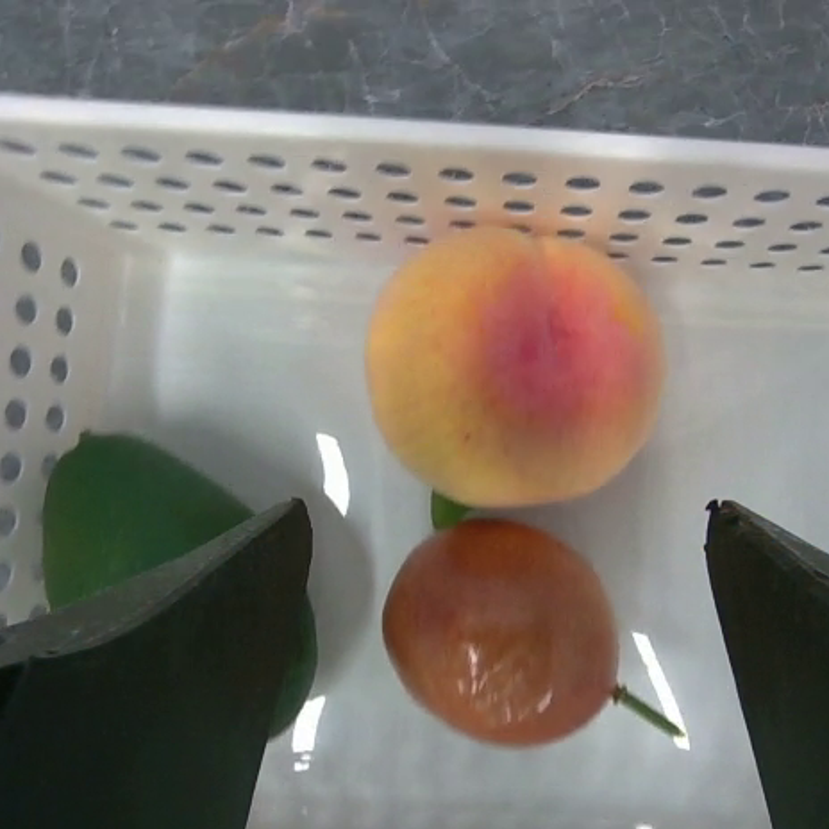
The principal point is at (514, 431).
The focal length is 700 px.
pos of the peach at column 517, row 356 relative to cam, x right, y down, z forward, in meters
(0.001, -0.017, 0.159)

